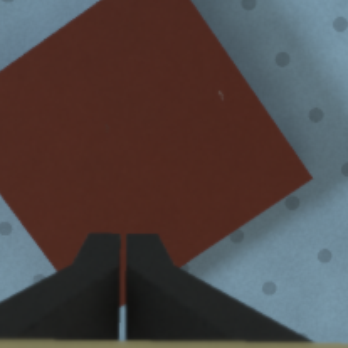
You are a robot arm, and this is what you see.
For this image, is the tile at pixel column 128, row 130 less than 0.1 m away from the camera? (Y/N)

N

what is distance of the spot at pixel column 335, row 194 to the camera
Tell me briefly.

Close to 0.22 m.

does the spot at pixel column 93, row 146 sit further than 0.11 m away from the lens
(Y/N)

Y

